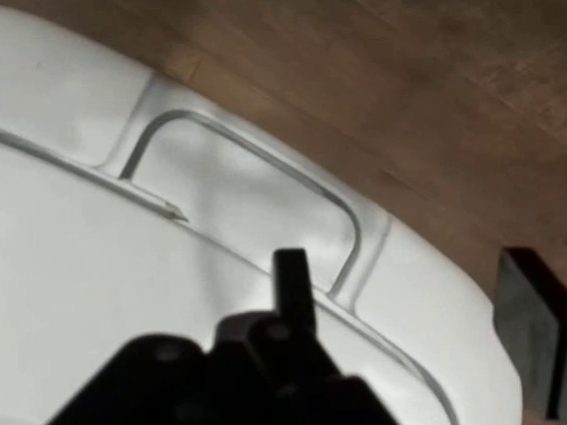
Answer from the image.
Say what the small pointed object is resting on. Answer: the white plastic surface
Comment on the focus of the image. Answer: The image is somewhat soft, with the gripper in the foreground noticeably blurry.
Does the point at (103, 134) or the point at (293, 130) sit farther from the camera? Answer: The point at (293, 130)
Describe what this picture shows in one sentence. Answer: A black gripper is seen in front of a white, rounded plastic surface with grooves and a recessed panel, with a brown wood-look floor beyond it.
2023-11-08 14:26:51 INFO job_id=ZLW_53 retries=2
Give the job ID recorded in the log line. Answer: ZLW_53
